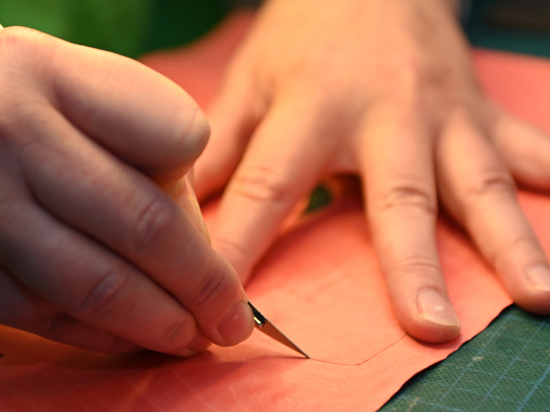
| distance camera to the scalpel blade (inches) | 9.7 |
